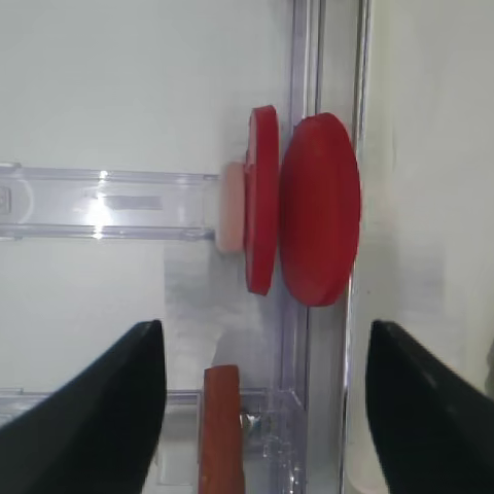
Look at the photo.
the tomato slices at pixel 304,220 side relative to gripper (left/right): right
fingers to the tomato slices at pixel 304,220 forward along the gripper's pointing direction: 8.6 centimetres
